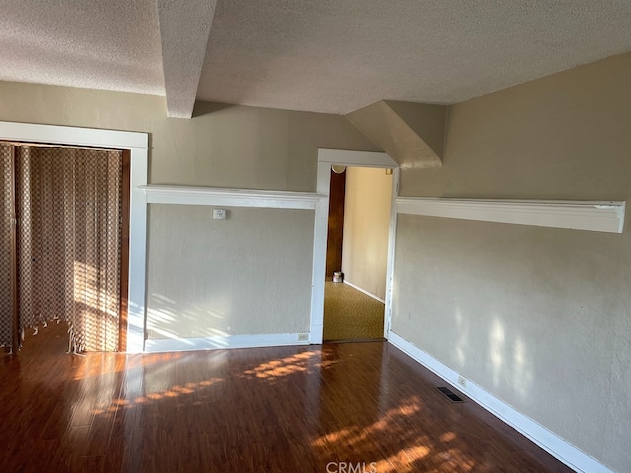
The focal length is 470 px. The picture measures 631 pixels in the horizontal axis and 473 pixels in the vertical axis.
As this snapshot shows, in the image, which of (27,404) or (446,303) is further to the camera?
(446,303)

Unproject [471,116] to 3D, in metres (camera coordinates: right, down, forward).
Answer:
(1.22, -0.94, 3.63)

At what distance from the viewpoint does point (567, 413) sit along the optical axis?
2.70 m

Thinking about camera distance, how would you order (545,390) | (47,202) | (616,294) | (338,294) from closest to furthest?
(616,294)
(545,390)
(47,202)
(338,294)

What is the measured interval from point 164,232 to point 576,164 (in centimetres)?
321

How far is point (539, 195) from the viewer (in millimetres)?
2934

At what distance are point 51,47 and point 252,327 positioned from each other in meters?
2.78

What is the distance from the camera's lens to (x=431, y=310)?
4092mm

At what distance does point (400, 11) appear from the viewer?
2.00 meters

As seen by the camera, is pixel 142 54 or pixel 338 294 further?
pixel 338 294

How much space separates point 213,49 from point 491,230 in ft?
7.24

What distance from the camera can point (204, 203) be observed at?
4.19 metres

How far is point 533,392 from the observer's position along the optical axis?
295 cm

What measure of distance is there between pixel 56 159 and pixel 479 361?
3.71m

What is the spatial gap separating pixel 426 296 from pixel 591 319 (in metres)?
1.70

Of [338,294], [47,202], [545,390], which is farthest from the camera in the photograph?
[338,294]

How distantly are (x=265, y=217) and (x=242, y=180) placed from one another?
40 centimetres

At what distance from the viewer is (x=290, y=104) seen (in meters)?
4.11

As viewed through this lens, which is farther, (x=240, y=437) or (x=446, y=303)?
(x=446, y=303)

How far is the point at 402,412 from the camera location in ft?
10.6

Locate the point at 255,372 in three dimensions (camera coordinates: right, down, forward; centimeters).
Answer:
(-49, 112, 384)

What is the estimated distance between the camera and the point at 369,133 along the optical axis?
4461mm

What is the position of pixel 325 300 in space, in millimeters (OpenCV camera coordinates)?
(142, 908, 6604)
